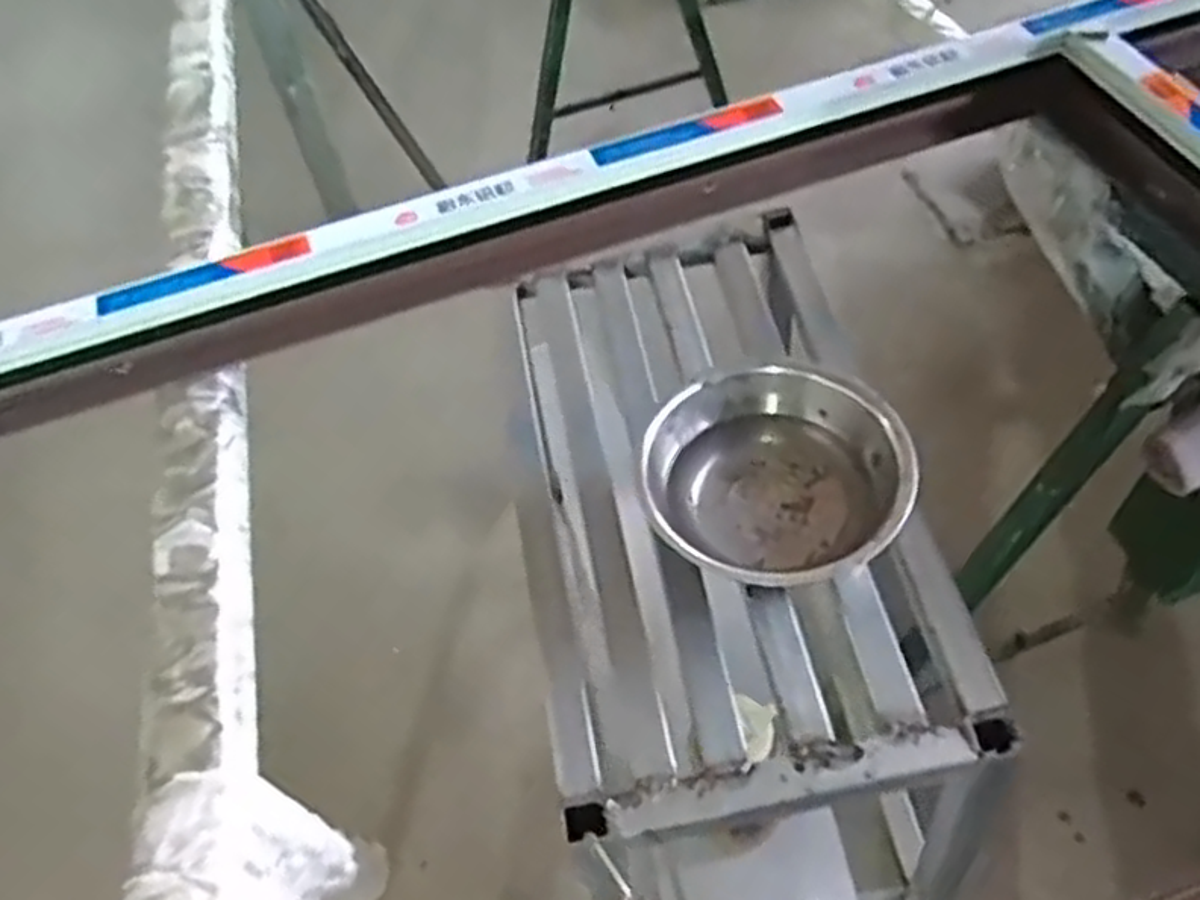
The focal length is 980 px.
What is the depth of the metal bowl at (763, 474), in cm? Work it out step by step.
Endpoints: (640, 474), (921, 476)
Physical span ≈ 21.1 cm
Apparent span = √((921 - 640)² + (476 - 474)²) = 281 px
Depth = focal length × physical span / apparent span = 980 × 21.1 / 281 = 73.6 cm
